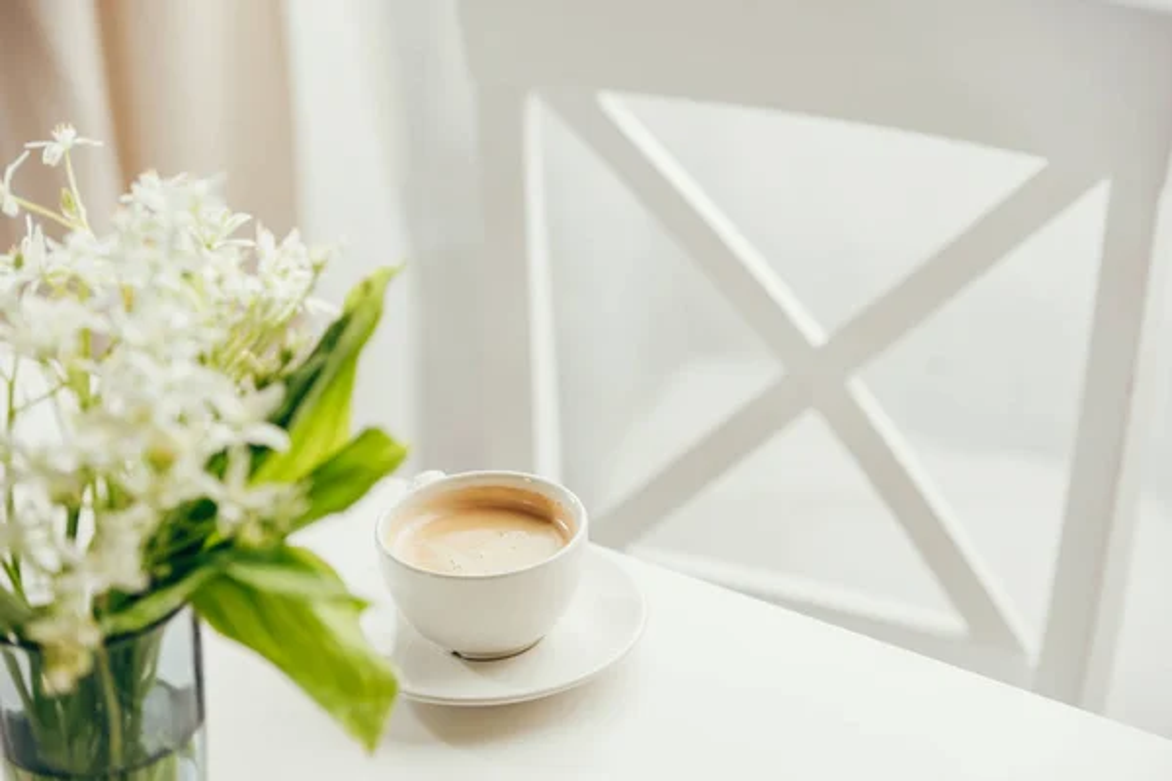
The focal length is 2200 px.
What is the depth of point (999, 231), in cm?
142.7
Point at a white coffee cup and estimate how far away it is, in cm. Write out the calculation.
Pixel: (485, 594)
Endpoints: (383, 569), (577, 580)
Size in pixels = √((577 - 383)² + (580 - 569)²) = 194 px
Physical size ≈ 9.5 cm
Distance from the camera = focal length · physical size / size in pixels = 2200 · 9.5 / 194 = 107.7 cm
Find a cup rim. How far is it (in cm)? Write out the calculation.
Pixel: (489, 477)
Endpoints: (376, 532), (585, 514)
Size in pixels = √((585 - 376)² + (532 - 514)²) = 210 px
Physical size ≈ 10.6 cm
Distance from the camera = focal length · physical size / size in pixels = 2200 · 10.6 / 210 = 111.0 cm
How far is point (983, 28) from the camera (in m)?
1.375
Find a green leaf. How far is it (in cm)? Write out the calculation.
Pixel: (325, 387)
Endpoints: (280, 481), (383, 268)
Size in pixels = √((383 - 280)² + (481 - 268)²) = 237 px
Physical size ≈ 9.7 cm
Distance from the camera = focal length · physical size / size in pixels = 2200 · 9.7 / 237 = 90.0 cm
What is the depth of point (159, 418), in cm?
80.1
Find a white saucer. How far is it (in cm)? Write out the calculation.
Pixel: (534, 668)
Endpoints: (399, 678), (645, 616)
Size in pixels = √((645 - 399)² + (678 - 616)²) = 254 px
Physical size ≈ 12.9 cm
Distance from the camera = focal length · physical size / size in pixels = 2200 · 12.9 / 254 = 111.7 cm
